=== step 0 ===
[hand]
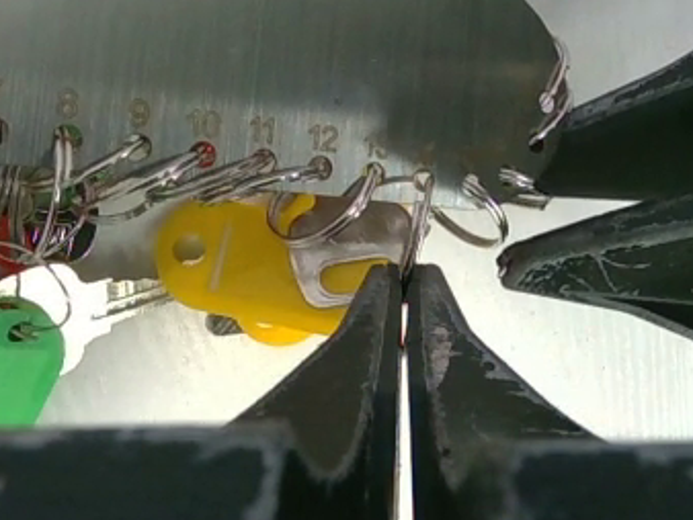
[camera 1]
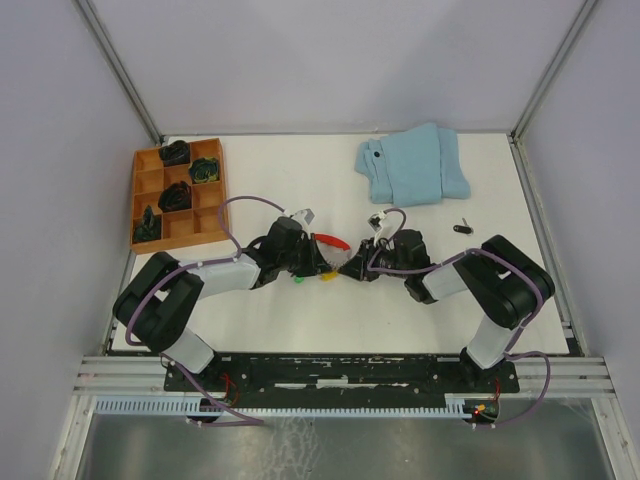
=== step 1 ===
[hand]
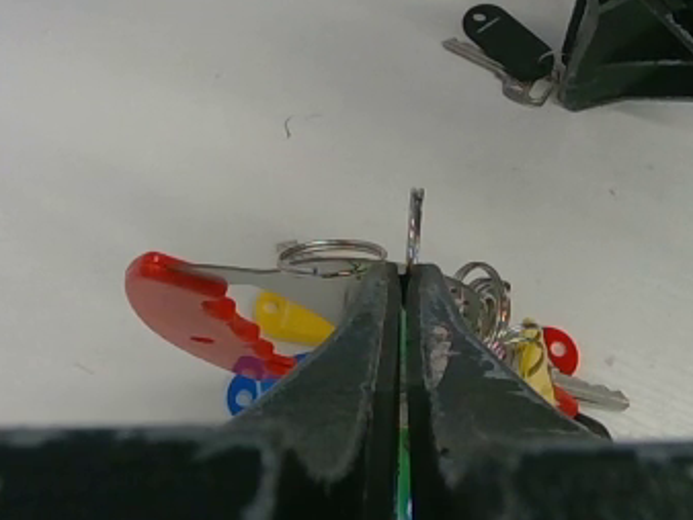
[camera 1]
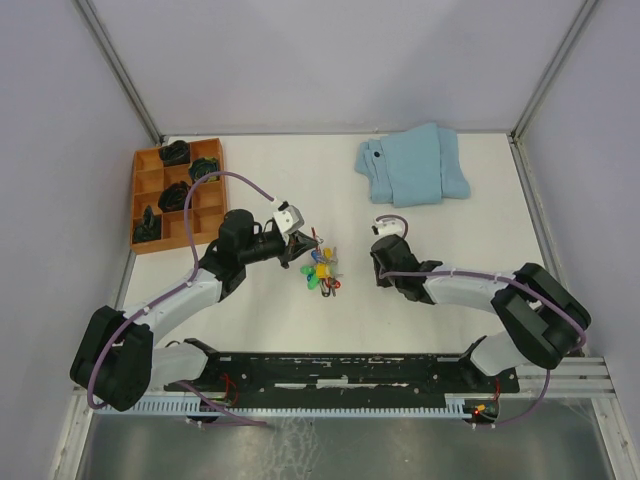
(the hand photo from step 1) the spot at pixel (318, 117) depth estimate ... 34 centimetres
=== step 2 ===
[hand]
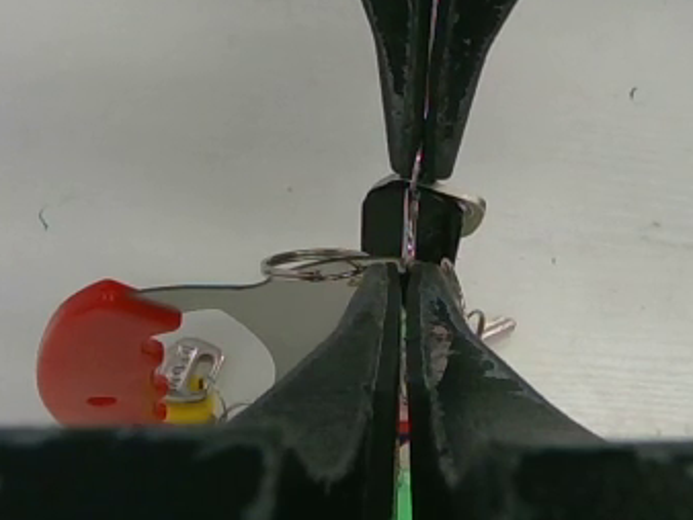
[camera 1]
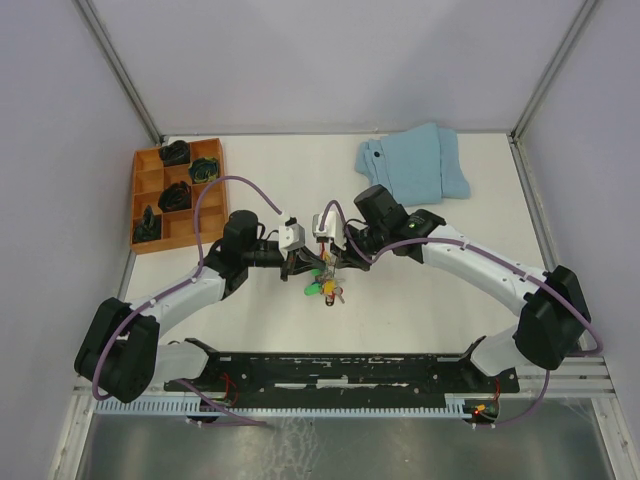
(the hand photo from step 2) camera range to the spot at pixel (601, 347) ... 29 centimetres
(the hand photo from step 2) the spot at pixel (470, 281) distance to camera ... 30 centimetres
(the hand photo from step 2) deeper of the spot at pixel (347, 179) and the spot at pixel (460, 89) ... the spot at pixel (347, 179)
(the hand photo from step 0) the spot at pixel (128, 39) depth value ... 13 centimetres
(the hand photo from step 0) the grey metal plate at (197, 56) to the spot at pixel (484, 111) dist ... 5 centimetres
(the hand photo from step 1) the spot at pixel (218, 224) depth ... 32 centimetres
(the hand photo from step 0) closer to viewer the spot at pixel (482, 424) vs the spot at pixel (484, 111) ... the spot at pixel (482, 424)
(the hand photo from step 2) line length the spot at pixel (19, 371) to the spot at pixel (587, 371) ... 20 centimetres
